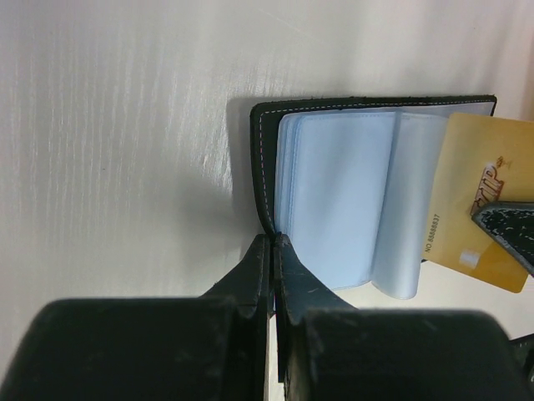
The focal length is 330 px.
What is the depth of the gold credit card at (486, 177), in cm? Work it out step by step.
True size: about 8.1 cm
Edges: (473, 277), (494, 118)
Apparent size = sqrt((494 - 473)^2 + (277 - 118)^2) = 160 px
Distance from the camera = focal length * true size / apparent size = 330 * 8.1 / 160 = 16.7 cm
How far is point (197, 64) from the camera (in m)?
0.12
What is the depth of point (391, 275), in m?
0.18
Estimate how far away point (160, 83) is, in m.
0.11
